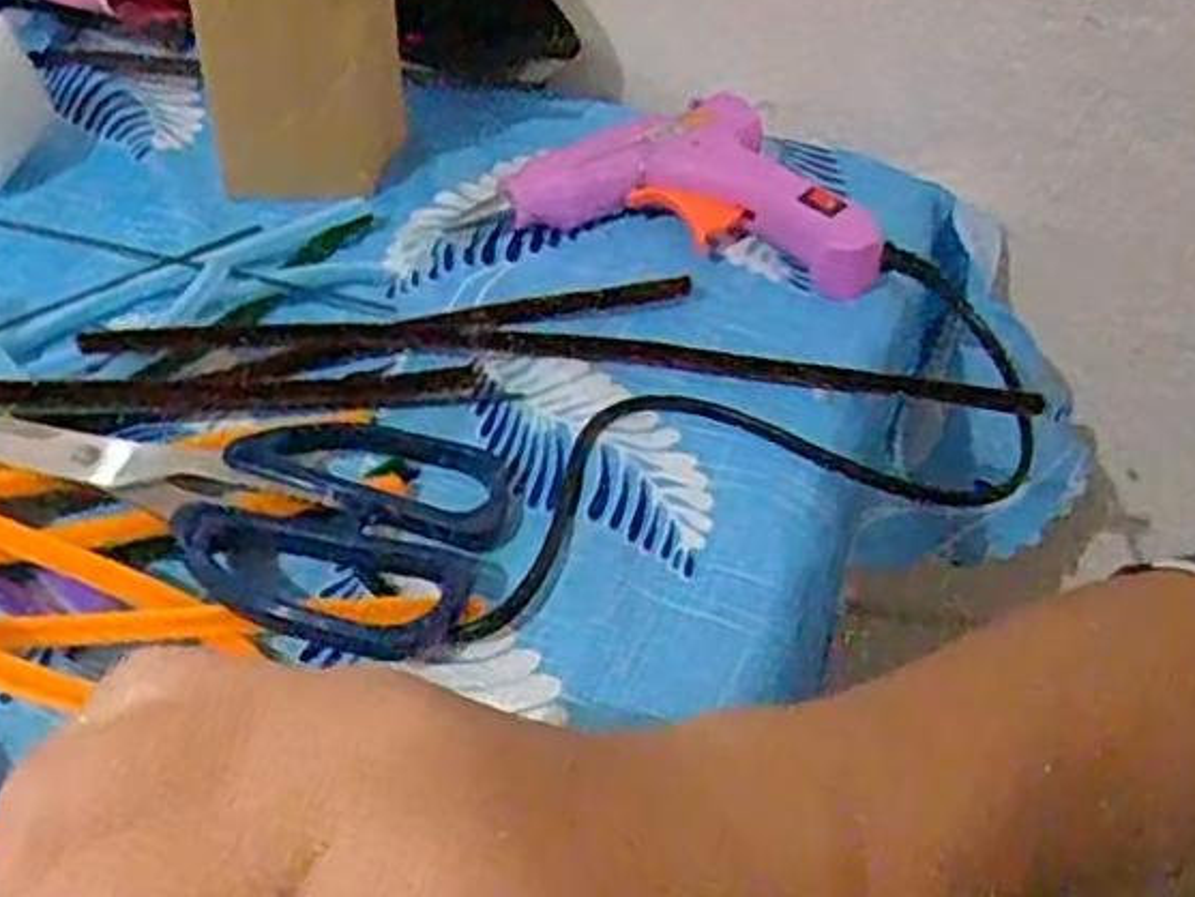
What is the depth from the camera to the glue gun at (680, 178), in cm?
44.7
